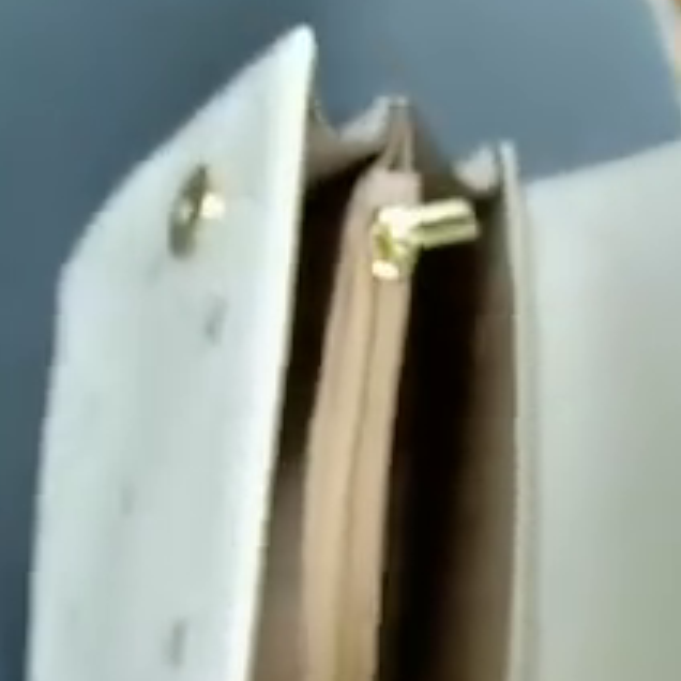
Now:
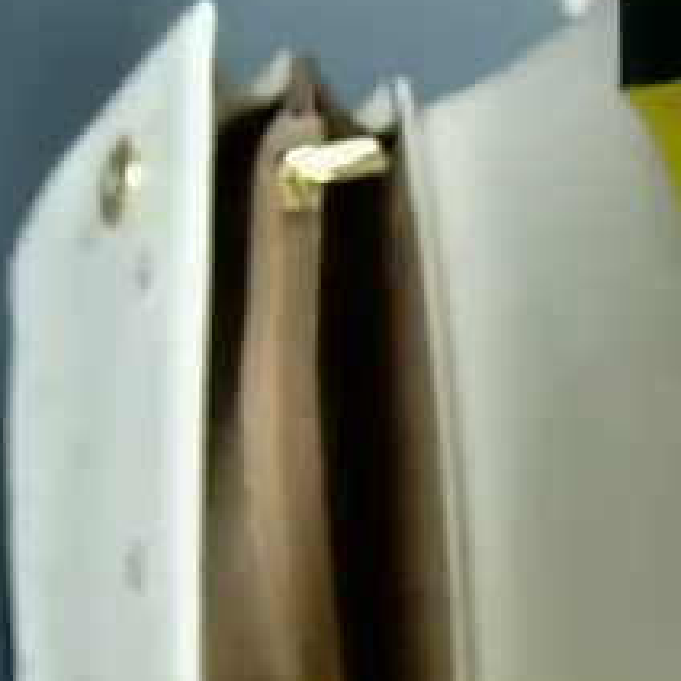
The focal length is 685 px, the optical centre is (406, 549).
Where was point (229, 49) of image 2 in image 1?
[325, 86]
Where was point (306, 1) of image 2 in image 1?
[402, 32]
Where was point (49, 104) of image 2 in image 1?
[126, 109]
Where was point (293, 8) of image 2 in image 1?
[389, 37]
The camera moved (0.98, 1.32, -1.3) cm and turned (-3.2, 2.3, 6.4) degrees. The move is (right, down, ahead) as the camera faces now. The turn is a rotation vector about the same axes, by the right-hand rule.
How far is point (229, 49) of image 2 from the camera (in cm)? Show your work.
Same point in image 1: (325, 86)
Lens distortion: too large to triangulate
Depth by eye ≈ 24.6 cm
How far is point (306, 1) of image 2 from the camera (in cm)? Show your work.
Same point in image 1: (402, 32)
Lens distortion: too large to triangulate
Depth by eye ≈ 27.5 cm
